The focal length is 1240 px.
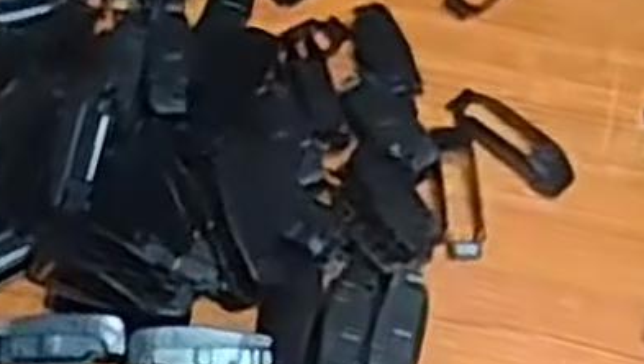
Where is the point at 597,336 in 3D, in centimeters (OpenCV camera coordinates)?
(10.0, 5.6, 45.8)

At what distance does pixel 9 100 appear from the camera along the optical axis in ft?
1.492

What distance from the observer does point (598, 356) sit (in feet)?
1.489

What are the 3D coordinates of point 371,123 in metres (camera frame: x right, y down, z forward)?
(0.019, -0.023, 0.480)

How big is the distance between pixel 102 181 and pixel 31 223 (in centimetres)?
2.9

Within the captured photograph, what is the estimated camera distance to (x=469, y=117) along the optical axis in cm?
49.8

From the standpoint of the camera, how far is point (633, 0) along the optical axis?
539mm

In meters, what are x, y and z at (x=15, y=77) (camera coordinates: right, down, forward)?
(-0.115, -0.039, 0.461)

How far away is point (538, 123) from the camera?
50.3cm

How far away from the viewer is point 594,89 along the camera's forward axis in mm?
516

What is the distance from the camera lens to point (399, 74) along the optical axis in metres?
0.492

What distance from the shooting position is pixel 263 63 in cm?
48.8

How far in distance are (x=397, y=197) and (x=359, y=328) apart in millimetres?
57

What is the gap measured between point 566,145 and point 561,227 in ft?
0.128

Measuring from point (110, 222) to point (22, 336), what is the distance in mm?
49

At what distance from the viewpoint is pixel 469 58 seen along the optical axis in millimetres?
517

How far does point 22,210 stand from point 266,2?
145 mm

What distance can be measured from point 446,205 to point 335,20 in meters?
0.097
